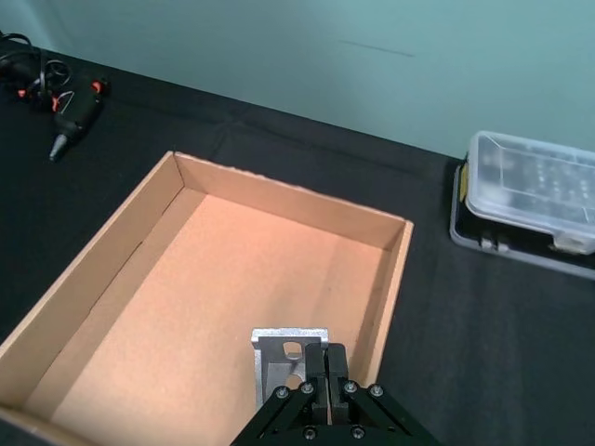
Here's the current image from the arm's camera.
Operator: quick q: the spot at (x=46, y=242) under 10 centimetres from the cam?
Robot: no
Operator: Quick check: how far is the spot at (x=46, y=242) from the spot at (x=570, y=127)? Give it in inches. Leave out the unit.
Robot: 27.2
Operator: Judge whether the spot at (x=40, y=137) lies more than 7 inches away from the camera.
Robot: yes
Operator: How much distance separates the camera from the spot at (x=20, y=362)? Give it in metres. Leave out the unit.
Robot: 0.212
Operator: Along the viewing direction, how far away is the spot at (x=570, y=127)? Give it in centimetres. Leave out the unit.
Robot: 55.4
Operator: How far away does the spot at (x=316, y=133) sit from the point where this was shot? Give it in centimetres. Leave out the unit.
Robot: 37.6
